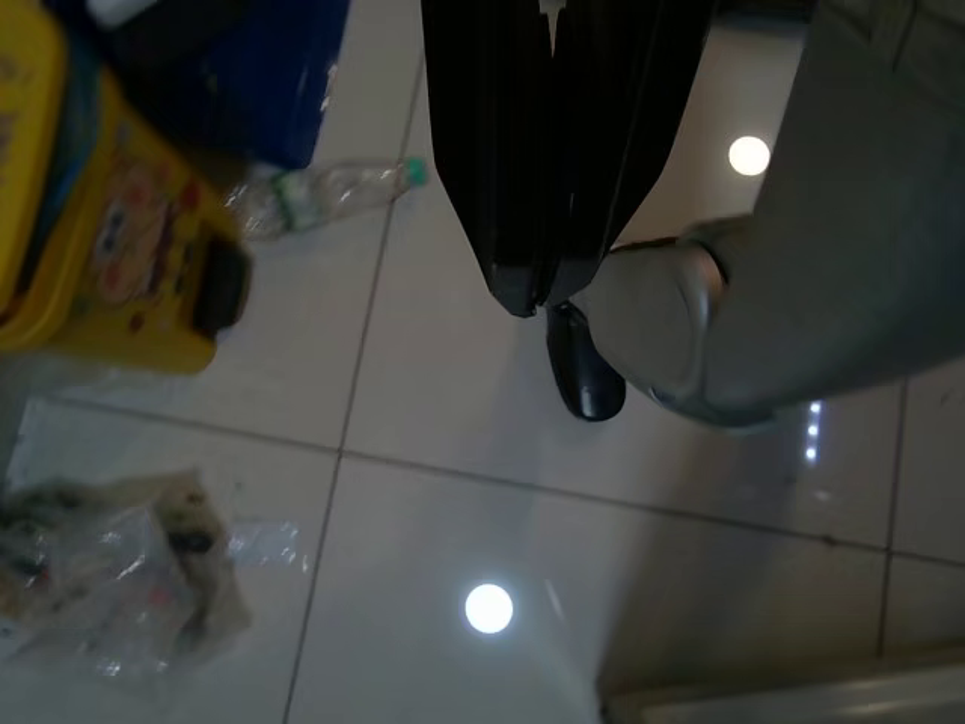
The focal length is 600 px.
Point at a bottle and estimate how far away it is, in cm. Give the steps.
Position in the image: (290, 202)
Edges: (237, 218), (421, 161)
Size in the image = sqrt((421 - 237)**2 + (218 - 161)**2) = 193 px
True size ~ 20.0 cm
Distance from the camera = focal length * true size / size in the image = 600 * 20.0 / 193 = 62.2 cm
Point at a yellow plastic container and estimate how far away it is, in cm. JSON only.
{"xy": [136, 279], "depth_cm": 47.2}
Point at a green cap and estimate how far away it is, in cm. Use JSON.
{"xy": [416, 172], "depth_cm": 63.3}
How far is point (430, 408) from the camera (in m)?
0.619
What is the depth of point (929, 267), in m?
0.158
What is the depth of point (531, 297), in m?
0.094
